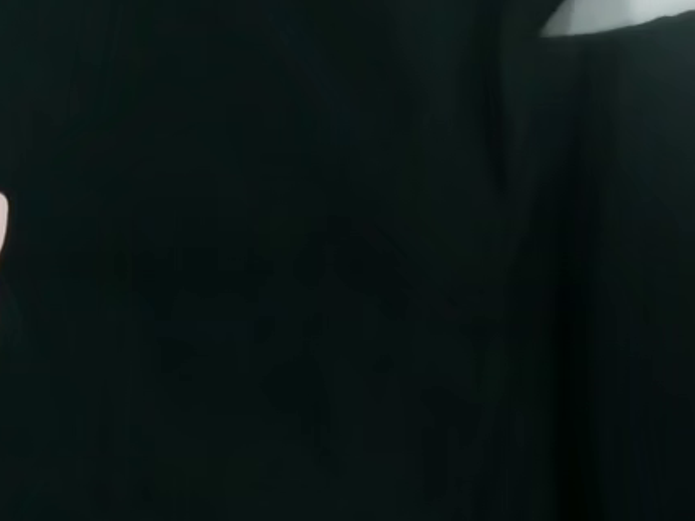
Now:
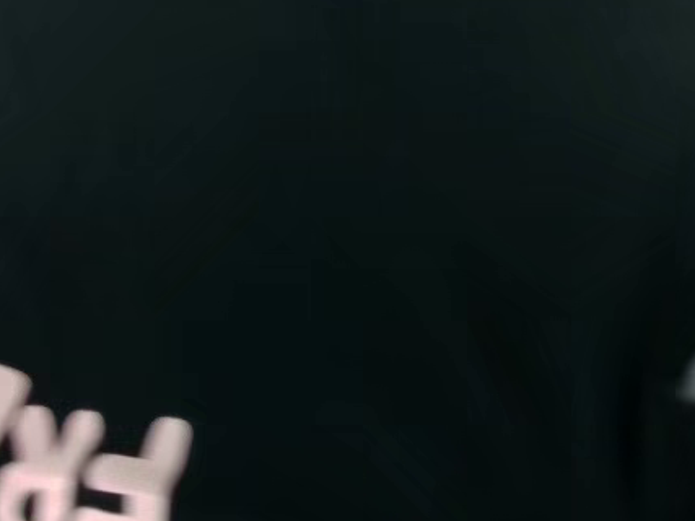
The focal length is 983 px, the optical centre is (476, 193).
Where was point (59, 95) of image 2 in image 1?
out of view
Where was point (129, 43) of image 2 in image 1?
out of view
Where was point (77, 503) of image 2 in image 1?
out of view
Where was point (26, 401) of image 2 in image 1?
out of view
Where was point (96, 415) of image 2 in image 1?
out of view
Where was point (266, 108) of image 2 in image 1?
out of view
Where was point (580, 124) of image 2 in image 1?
out of view
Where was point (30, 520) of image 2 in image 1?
out of view
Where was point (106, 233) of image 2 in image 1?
out of view
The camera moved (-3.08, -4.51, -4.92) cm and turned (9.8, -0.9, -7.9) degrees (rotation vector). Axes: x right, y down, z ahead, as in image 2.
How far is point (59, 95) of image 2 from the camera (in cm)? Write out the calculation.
Match in image 1: out of view, so can't triangulate
Estimated depth ≈ 42.0 cm
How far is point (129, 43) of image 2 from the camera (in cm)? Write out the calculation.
Match in image 1: out of view, so can't triangulate
Estimated depth ≈ 42.1 cm
